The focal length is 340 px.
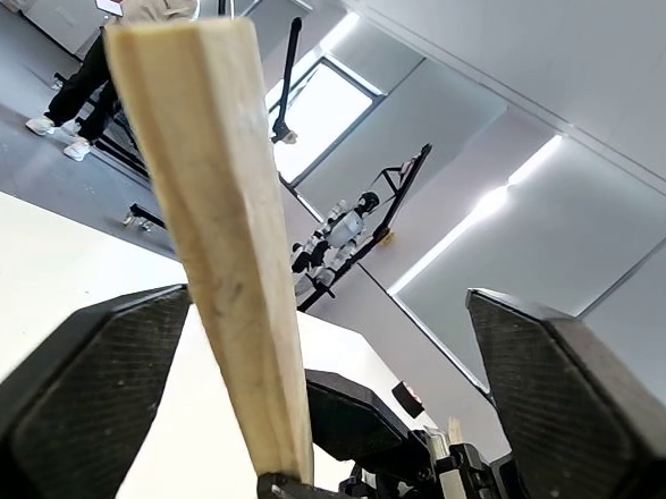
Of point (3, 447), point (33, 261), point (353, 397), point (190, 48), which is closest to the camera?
point (3, 447)

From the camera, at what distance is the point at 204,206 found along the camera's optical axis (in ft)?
0.240

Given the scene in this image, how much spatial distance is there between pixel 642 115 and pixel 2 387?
8.924 feet

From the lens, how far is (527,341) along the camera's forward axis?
0.069 metres

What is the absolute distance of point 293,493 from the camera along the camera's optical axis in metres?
0.100

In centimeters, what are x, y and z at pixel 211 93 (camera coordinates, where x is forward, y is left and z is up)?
(6.9, 2.3, 3.0)

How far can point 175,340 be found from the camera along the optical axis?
8.5 centimetres

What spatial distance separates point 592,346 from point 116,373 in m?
0.089

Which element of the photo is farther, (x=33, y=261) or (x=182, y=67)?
(x=33, y=261)

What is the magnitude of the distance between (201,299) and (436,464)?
142mm

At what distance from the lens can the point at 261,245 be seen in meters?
0.079

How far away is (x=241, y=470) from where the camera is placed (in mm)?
322

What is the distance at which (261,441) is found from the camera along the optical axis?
0.096 metres

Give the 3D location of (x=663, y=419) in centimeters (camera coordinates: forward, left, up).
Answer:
(4.8, -4.9, -2.5)

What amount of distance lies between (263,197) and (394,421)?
0.120 meters

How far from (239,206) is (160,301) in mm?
29

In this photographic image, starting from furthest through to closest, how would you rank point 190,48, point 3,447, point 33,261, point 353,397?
point 33,261, point 353,397, point 190,48, point 3,447

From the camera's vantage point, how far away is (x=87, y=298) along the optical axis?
13.33 inches

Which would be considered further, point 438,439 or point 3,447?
point 438,439

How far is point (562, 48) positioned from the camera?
6.795ft

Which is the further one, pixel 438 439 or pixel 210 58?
pixel 438 439

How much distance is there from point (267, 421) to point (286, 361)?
0.018 m

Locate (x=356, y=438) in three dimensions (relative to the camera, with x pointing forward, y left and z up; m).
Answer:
(0.144, -0.010, -0.082)
